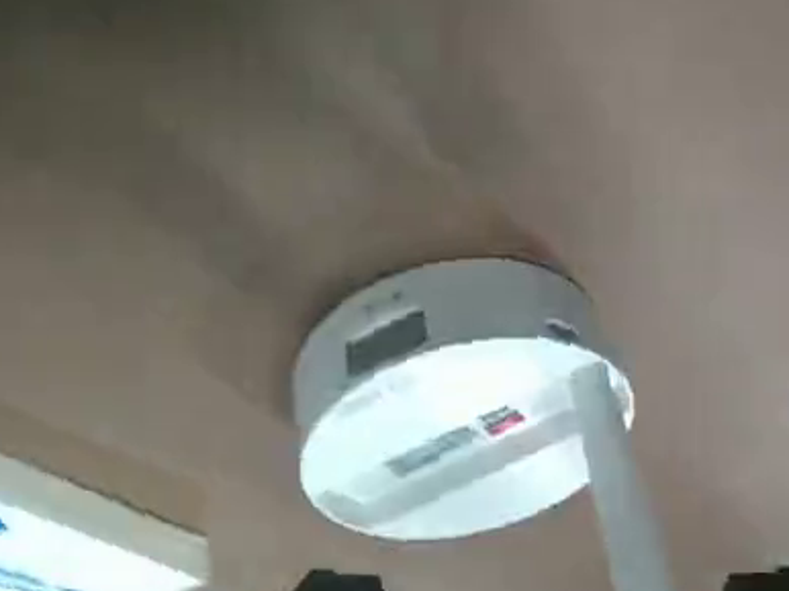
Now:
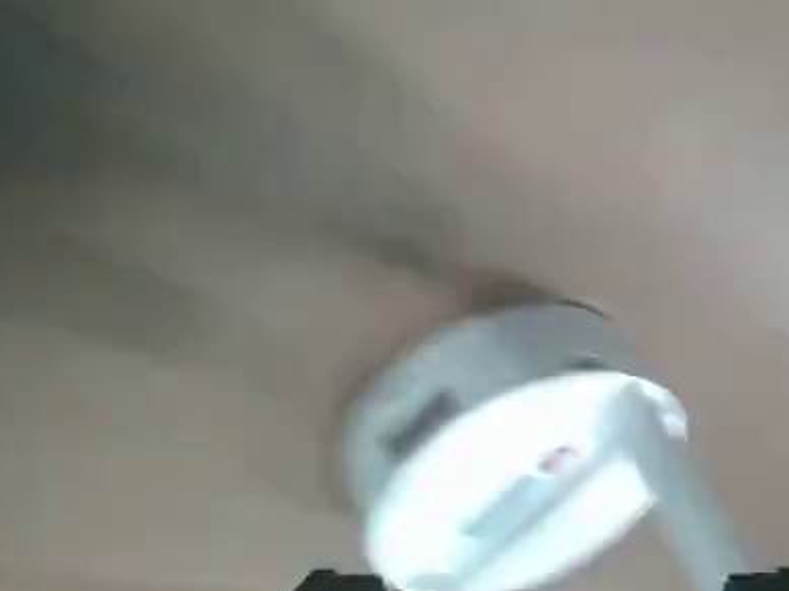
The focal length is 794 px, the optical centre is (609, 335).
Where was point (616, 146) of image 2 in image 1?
[655, 137]
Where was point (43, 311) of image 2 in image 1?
[57, 119]
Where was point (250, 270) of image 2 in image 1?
[272, 144]
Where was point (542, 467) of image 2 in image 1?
[486, 424]
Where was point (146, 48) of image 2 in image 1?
out of view
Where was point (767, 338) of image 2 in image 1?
[734, 369]
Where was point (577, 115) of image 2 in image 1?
[628, 96]
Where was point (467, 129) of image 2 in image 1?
[522, 75]
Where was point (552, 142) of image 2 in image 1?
[598, 114]
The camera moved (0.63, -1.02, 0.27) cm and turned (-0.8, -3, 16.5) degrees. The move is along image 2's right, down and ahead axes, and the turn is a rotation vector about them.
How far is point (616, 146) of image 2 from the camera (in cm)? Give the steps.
Match in image 1: (655, 137)
Lens distortion: small
Corrected for the turn = (655, 137) rotated by (0.8, 3, -16.5) degrees = (636, 114)
Shift in y = 114 - 146 = -32 px
Pixels from centre = 114 - 335 = -221 px
Depth = (focal length * move down - pixels from centre * move ahead) / shift = (794 * (-1.02) - (-221) * 0.27) / (-32) = (-809.88 - (-59.67)) / (-32) = -750.21 / (-32) = 23.4 cm
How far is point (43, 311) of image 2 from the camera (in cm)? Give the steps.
Match in image 1: (57, 119)
Lens distortion: small
Corrected for the turn = (57, 119) rotated by (0.8, 3, -16.5) degrees = (77, 270)
Shift in y = 270 - 311 = -41 px
Pixels from centre = 270 - 335 = -65 px
Depth = (focal length * move down - pixels from centre * move ahead) / shift = (794 * (-1.02) - (-65) * 0.27) / (-41) = (-809.88 - (-17.55)) / (-41) = -792.33 / (-41) = 19.3 cm
